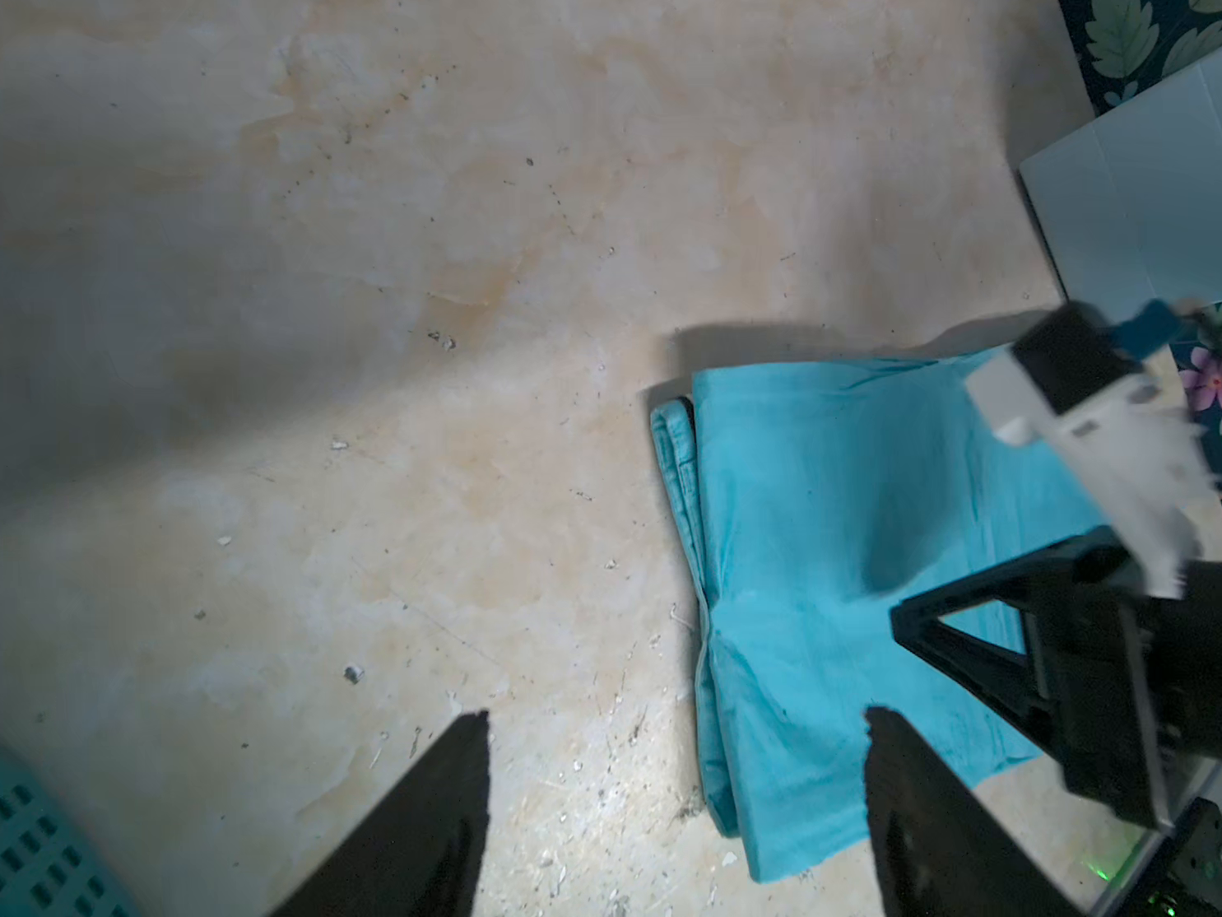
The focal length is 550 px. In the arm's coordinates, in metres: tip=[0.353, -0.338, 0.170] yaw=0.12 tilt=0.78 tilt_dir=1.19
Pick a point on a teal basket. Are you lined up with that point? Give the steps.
Teal basket: at (53, 877)
Going straight down, the gripper lands at: (537, 622)
Offset right in the image ≈ -0.134 m
Offset up in the image ≈ -0.056 m
Image right, in the arm's axes = (cos(yaw), sin(yaw)) = (cos(0.12), sin(0.12)) = (0.993, 0.120)
Image up, in the arm's axes = (-sin(yaw), cos(yaw)) = (-0.120, 0.993)
Move = offset right × image right + offset up × image up = -0.134 × (0.993, 0.120) + (-0.056) × (-0.120, 0.993) = (-0.126, -0.072) m
Target = tip + move = (0.353, -0.338) + (-0.126, -0.072) = (0.227, -0.410) m
Length of the move = √((-0.126)² + (-0.072)²) = 0.145 m
Lined up (within 0.02 m)? 0.145 ≥ 0.02, so no
